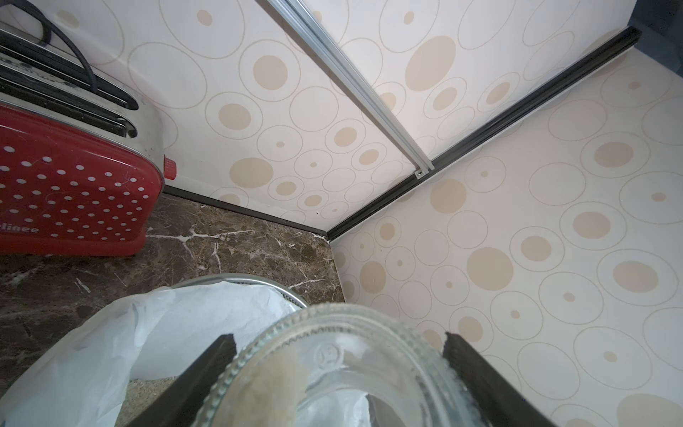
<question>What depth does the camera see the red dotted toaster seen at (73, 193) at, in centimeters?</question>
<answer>28.4 centimeters.</answer>
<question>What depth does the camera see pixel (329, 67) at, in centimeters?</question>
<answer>40.8 centimeters.</answer>
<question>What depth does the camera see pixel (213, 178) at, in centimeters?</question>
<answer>57.6 centimeters.</answer>
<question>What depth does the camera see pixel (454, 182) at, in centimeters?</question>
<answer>74.2 centimeters.</answer>
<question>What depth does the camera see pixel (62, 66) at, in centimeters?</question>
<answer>29.8 centimeters.</answer>
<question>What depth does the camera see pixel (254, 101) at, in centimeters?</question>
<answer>45.5 centimeters.</answer>
